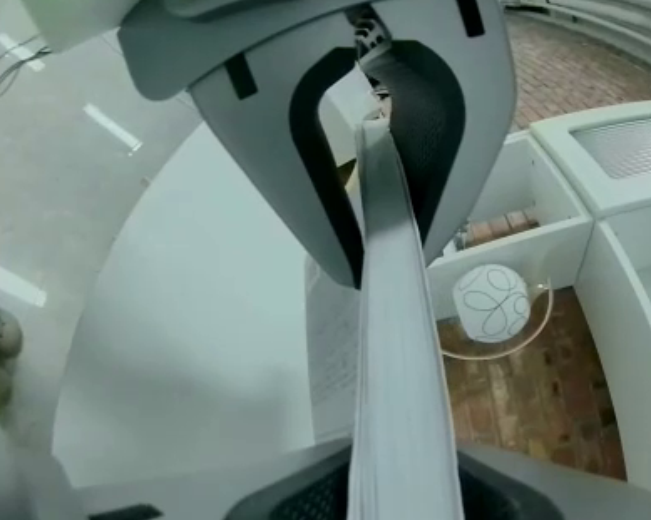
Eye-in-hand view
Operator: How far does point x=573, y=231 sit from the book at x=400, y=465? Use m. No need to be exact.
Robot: Around 0.45m
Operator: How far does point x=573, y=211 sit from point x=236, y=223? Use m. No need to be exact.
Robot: Around 0.54m
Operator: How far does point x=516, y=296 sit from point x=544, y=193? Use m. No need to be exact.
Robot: Around 0.31m
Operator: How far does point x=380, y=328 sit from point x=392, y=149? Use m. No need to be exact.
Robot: Around 0.09m
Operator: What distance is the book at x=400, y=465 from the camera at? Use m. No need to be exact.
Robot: Around 0.05m
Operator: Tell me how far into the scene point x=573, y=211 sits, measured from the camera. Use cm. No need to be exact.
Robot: Around 30cm
